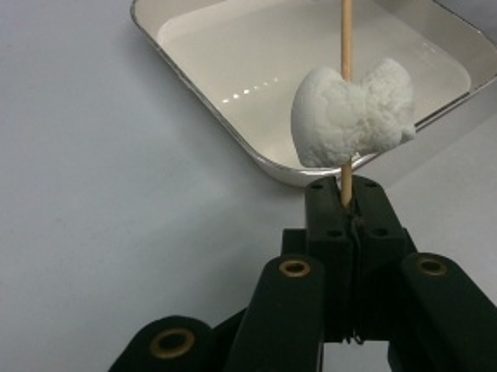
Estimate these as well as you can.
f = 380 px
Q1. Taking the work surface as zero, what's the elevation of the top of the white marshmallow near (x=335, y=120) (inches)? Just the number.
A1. 2.3

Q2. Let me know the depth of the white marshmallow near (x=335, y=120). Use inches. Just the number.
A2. 4.1

